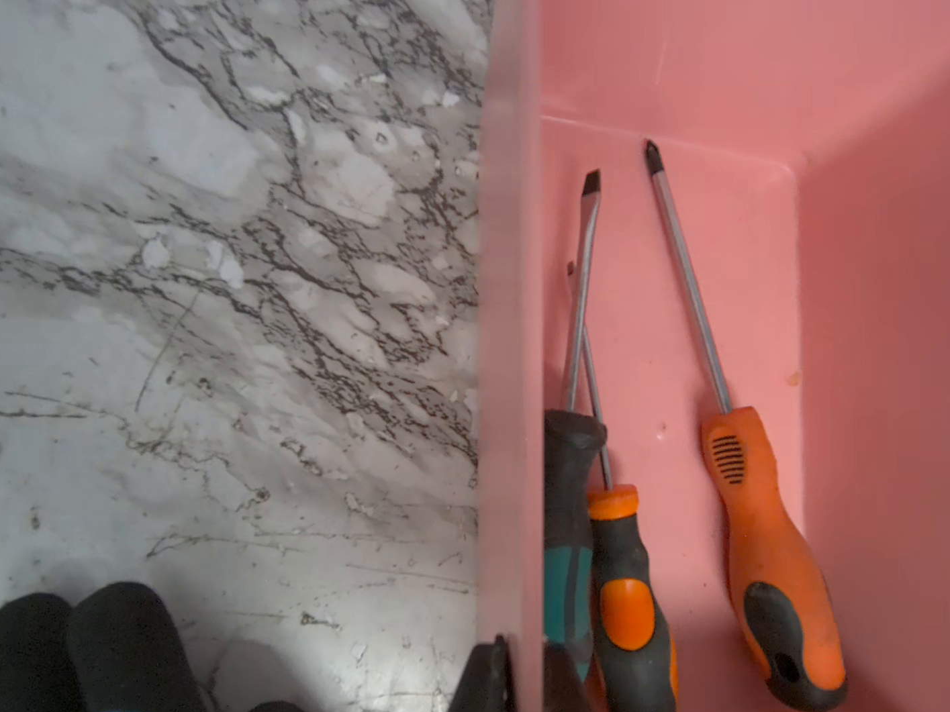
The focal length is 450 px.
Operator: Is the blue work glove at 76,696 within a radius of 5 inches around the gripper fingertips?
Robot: Yep
